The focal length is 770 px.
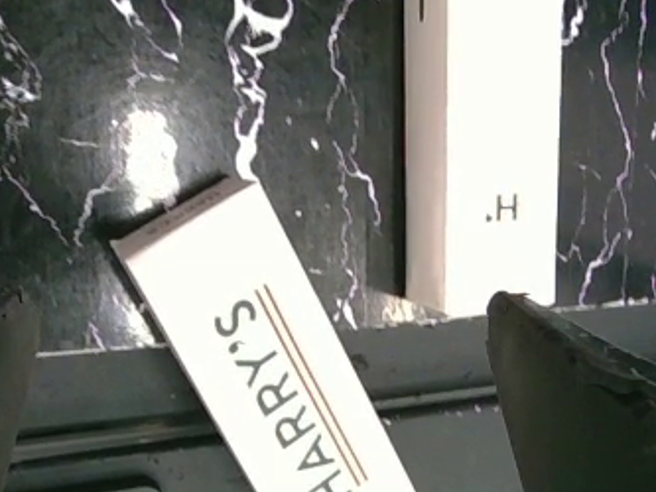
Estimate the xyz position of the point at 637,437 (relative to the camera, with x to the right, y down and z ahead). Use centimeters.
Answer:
(3.7, 2.3, 9.5)

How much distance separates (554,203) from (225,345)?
0.512 ft

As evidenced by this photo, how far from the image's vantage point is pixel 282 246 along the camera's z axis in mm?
287

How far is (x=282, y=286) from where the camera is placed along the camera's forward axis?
289 mm

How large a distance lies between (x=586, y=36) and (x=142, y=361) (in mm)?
259

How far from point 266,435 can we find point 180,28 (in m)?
0.160

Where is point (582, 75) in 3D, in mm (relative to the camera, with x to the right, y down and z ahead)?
(124, -84, 380)

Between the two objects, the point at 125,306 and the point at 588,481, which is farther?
the point at 125,306

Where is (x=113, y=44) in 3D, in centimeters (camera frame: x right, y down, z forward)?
(-8.1, -7.6, 28.2)

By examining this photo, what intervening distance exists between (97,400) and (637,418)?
25.4cm

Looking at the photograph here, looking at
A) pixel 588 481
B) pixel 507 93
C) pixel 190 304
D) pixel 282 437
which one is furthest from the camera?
pixel 507 93

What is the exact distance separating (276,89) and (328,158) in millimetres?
37

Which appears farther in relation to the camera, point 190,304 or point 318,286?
point 318,286

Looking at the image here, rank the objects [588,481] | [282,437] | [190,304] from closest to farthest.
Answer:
[588,481] < [190,304] < [282,437]

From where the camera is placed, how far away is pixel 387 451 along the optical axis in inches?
12.56

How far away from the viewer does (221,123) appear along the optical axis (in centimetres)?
30.5

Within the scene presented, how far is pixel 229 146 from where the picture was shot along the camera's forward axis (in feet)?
1.009

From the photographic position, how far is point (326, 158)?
0.327 metres

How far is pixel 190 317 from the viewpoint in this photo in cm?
27.5

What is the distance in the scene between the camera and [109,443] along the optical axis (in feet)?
1.015

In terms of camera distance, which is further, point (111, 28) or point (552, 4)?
point (552, 4)

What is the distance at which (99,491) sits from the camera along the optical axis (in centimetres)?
30.0

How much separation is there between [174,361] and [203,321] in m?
0.050
